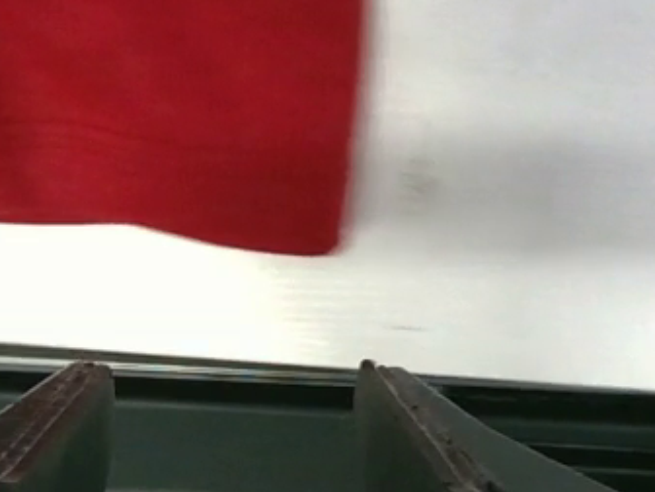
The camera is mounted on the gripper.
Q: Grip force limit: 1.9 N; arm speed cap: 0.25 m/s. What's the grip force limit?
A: The grip force limit is 1.9 N.
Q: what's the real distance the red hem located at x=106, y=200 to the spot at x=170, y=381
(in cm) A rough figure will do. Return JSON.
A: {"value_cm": 7}
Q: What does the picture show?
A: A piece of red fabric lies on a white surface, with two gripper fingers at the bottom of the view and a dark area beyond the surface's edge.
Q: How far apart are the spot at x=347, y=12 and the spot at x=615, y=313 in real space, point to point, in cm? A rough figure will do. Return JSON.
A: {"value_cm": 11}
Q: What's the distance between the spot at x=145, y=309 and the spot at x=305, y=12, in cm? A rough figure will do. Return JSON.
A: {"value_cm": 10}
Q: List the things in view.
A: Red fabric, white surface, two gripper fingers
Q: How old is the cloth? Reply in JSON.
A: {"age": null, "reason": "The photo can't show how old the cloth is."}
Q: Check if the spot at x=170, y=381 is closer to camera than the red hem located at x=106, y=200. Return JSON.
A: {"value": false}
